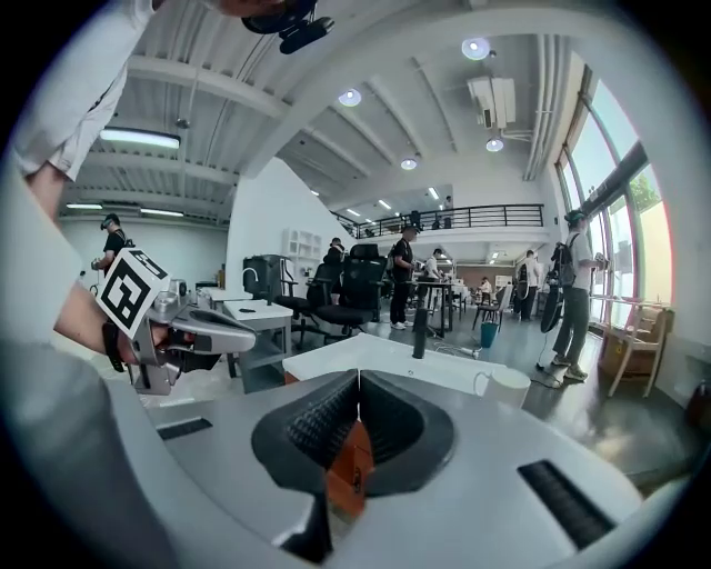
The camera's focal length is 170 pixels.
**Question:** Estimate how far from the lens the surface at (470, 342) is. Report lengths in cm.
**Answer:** 200.5

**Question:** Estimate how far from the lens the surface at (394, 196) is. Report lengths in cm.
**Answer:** 787.2

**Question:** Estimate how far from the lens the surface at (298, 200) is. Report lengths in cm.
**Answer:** 400.7

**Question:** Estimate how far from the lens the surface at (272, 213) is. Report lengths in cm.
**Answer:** 348.7

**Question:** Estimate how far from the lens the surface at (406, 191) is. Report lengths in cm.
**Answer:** 693.8

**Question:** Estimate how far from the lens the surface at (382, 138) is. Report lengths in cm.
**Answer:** 542.0

